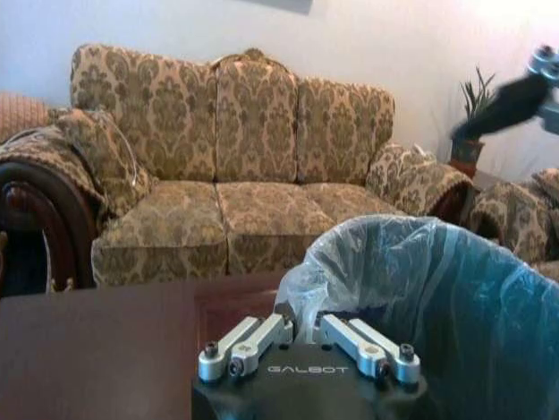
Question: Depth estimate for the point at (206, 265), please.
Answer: about 1.23 m

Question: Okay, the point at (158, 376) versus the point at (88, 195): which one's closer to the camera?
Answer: the point at (158, 376)

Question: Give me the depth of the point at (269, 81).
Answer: about 1.79 m

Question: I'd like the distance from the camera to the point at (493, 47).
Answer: about 2.54 m

